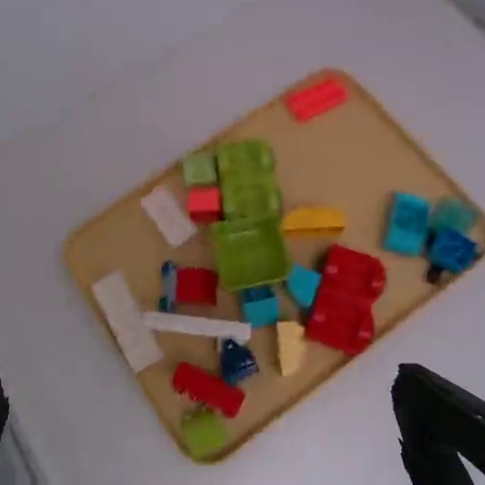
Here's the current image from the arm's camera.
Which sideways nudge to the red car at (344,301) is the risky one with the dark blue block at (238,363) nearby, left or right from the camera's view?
Left.
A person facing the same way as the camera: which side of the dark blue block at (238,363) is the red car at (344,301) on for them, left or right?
Right.
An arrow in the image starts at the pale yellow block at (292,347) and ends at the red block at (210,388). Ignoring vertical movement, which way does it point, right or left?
Left.
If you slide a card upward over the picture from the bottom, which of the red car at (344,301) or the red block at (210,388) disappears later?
The red car.
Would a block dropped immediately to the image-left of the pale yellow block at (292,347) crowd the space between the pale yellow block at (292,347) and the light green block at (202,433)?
Yes.
